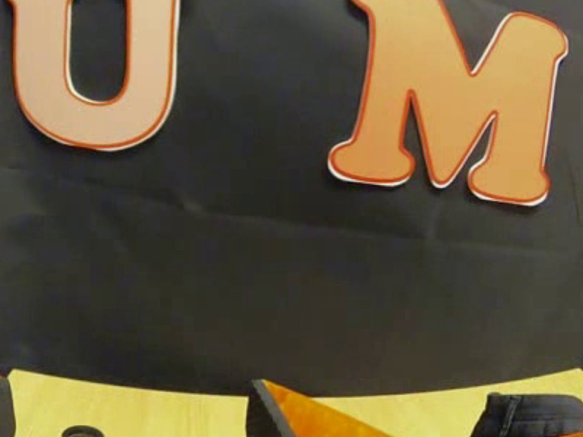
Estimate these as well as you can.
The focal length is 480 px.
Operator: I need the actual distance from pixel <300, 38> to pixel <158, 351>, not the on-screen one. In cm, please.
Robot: Straight line: 55.0 cm.
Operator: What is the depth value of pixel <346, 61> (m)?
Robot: It's roughly 0.593 m from the lens.
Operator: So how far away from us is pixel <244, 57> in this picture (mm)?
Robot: That's 571 mm.
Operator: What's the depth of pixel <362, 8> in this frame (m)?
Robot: Around 0.571 m.
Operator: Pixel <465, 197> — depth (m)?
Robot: Roughly 0.649 m.
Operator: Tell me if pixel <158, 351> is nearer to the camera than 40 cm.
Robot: nope
